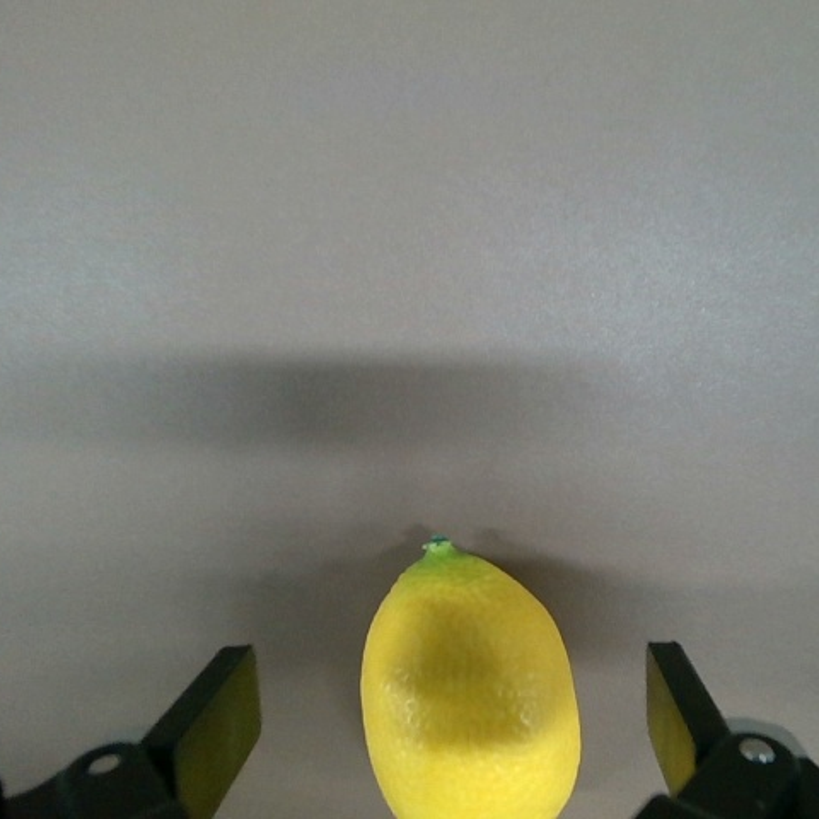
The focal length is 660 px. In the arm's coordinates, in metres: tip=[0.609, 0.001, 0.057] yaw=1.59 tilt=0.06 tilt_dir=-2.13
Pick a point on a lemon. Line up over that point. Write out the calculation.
Lemon: pixel (468, 698)
Spot straight below the gripper: (459, 631)
Error right in the picture ≈ 0.003 m
Error up in the picture ≈ -0.014 m
Picture right, in the arm's axes = (cos(yaw), sin(yaw)) = (cos(1.59), sin(1.59)) = (-0.019, 1.000)
Picture up, in the arm's axes = (-sin(yaw), cos(yaw)) = (-1.000, -0.019)
Move = error right · picture right + error up · picture up = 0.003 · (-0.019, 1.000) + (-0.014) · (-1.000, -0.019) = (0.014, 0.003) m
New position = tip + move = (0.609, 0.001) + (0.014, 0.003) = (0.623, 0.004) m
Length of the move = √(0.014² + 0.003²) = 0.014 m
Lined up already (within 0.02 m)? 0.014 < 0.02, so yes
